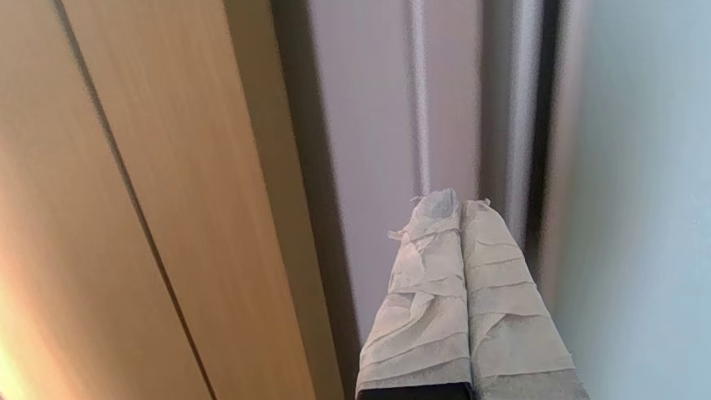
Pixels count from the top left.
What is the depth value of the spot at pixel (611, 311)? 18.4 in
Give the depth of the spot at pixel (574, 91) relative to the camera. 15.6 in
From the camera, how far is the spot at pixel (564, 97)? 15.9 in
